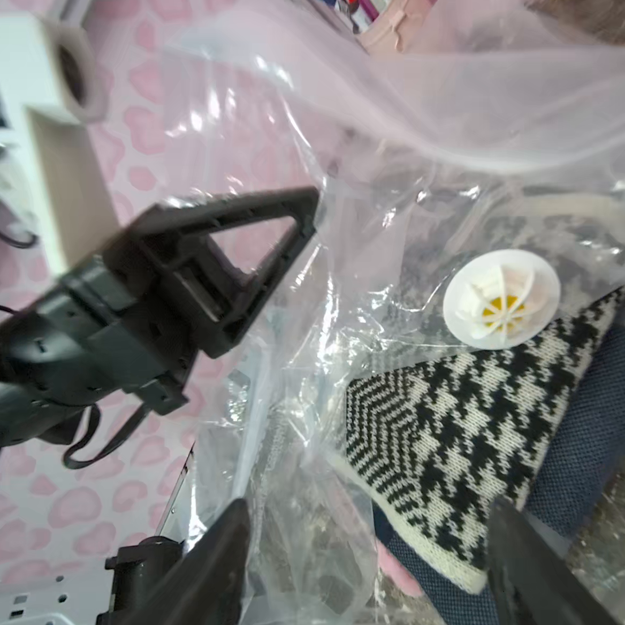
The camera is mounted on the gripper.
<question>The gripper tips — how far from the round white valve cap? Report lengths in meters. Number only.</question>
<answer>0.111</answer>
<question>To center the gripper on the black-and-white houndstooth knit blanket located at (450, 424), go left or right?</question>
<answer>right</answer>
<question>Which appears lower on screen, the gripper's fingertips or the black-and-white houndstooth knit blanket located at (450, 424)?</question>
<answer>The gripper's fingertips.</answer>
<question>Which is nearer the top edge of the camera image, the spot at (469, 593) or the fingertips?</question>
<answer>The fingertips.</answer>
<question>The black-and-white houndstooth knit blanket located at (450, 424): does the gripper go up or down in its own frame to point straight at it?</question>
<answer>down</answer>
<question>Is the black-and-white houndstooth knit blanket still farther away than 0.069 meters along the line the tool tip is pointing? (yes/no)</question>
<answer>Yes.</answer>
